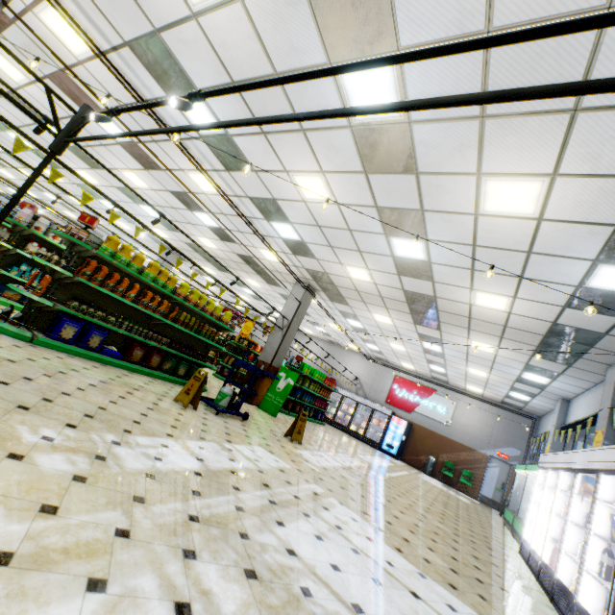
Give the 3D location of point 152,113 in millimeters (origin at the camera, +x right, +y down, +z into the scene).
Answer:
(-3261, -4068, 6461)

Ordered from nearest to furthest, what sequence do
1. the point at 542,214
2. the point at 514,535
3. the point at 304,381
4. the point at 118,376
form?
the point at 542,214, the point at 118,376, the point at 514,535, the point at 304,381

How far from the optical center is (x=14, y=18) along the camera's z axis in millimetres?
5637

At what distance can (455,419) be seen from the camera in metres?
17.0

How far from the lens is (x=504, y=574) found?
4926 mm

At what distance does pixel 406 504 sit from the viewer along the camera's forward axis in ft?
22.0

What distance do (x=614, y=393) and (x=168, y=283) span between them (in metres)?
10.8

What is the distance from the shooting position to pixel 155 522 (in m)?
2.16

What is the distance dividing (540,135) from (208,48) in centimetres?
459

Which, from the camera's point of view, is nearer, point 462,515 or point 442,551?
point 442,551

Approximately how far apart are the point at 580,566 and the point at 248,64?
8.14 metres

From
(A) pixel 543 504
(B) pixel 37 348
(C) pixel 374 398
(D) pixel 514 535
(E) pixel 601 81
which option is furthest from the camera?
(C) pixel 374 398

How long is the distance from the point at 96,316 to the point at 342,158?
5604mm

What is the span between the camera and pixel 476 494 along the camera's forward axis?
15344 millimetres

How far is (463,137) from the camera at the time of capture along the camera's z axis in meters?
4.02

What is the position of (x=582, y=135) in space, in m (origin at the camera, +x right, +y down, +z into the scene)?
(3.04, -1.91, 3.40)

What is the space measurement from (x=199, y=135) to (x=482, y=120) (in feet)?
17.5

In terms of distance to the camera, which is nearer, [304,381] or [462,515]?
[462,515]

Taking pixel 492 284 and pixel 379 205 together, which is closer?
pixel 379 205

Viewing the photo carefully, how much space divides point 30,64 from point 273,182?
5.91 m

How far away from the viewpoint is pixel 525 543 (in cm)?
677

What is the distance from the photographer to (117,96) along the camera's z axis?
6.43m

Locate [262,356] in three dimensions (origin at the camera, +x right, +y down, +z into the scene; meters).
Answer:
(-1.69, 1.84, 11.63)
